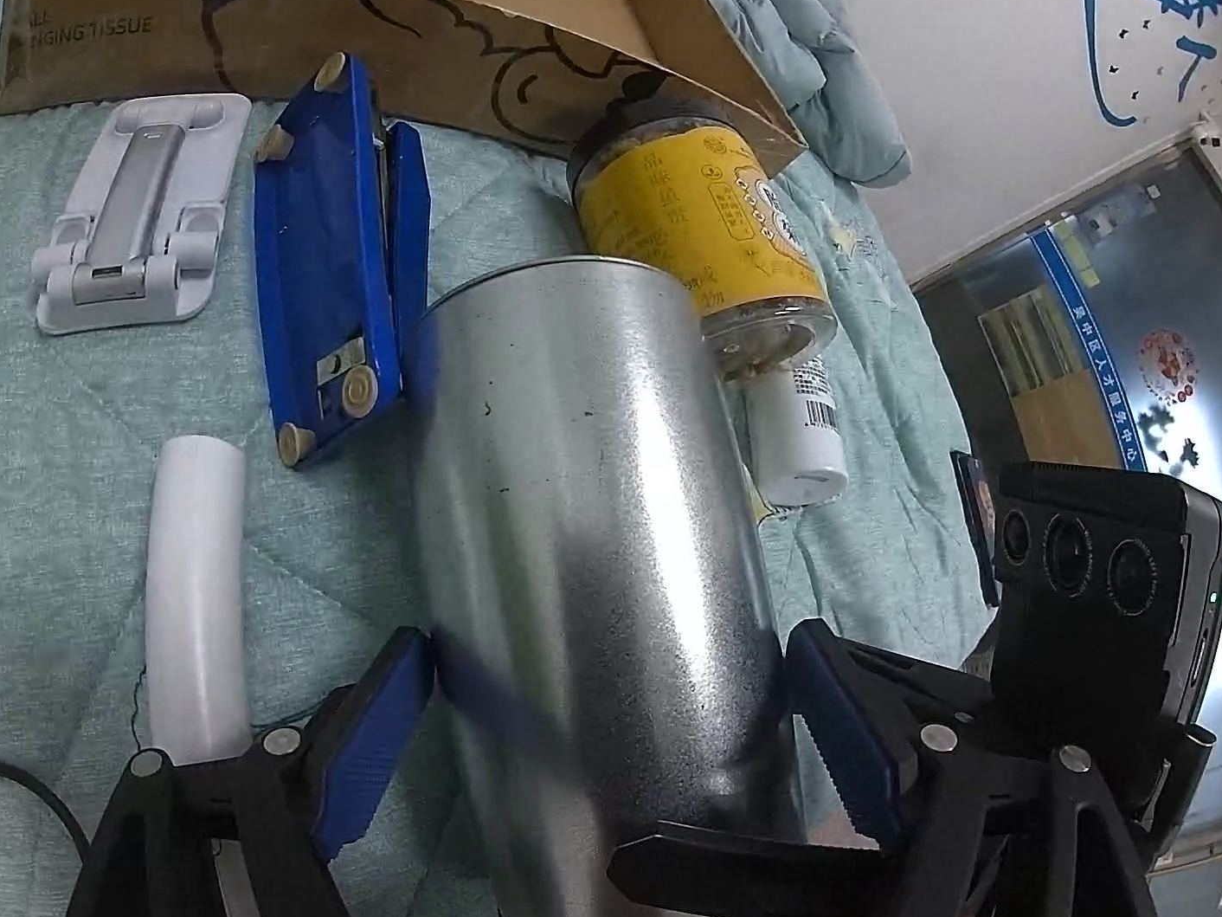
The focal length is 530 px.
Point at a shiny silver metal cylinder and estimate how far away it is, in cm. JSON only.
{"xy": [605, 639], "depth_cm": 10.0}
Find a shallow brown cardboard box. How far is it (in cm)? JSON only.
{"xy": [441, 45], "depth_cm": 15.5}
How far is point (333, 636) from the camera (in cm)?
12.7
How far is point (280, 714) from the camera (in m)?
0.111
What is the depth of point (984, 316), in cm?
197.3
